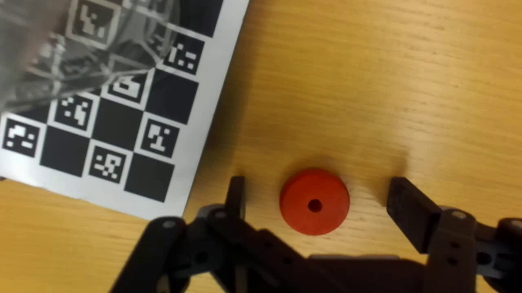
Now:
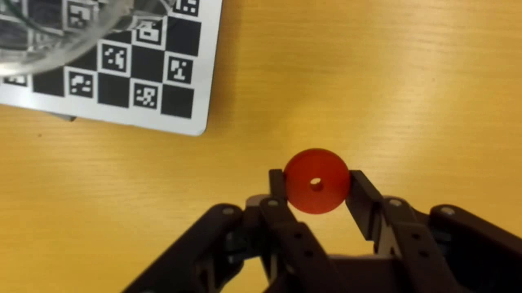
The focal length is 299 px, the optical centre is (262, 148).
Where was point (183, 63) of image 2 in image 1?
[166, 130]
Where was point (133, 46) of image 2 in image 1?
[101, 99]
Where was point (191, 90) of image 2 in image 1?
[171, 166]
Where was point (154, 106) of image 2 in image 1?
[116, 180]
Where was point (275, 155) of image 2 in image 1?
hidden
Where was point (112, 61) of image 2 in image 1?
[70, 114]
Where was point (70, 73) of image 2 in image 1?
[8, 121]
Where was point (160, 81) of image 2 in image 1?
[131, 149]
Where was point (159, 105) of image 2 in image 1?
[124, 179]
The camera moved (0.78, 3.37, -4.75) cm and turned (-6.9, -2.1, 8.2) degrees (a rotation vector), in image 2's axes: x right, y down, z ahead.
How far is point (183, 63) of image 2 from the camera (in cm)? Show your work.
Same point in image 1: (166, 130)
Lens distortion: small
Corrected for the turn = (166, 130) rotated by (6.9, 2.1, -8.2) degrees = (173, 107)
Disparity in y = 107 - 63 = 44 px
Pixels from centre = 107 - 148 = -41 px
Depth = (focal length · move down - pixels from centre · move ahead) / disparity = (299 · 3.37 - (-41) · (-4.75)) / 44 = (1007.63 - 194.75) / 44 = 812.88 / 44 = 18.5 cm
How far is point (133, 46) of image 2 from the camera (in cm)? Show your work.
Same point in image 1: (101, 99)
Lens distortion: small
Corrected for the turn = (101, 99) rotated by (6.9, 2.1, -8.2) degrees = (104, 86)
Disparity in y = 86 - 46 = 40 px
Pixels from centre = 86 - 148 = -62 px
Depth = (focal length · move down - pixels from centre · move ahead) / disparity = (299 · 3.37 - (-62) · (-4.75)) / 40 = (1007.63 - 294.5) / 40 = 713.13 / 40 = 17.8 cm
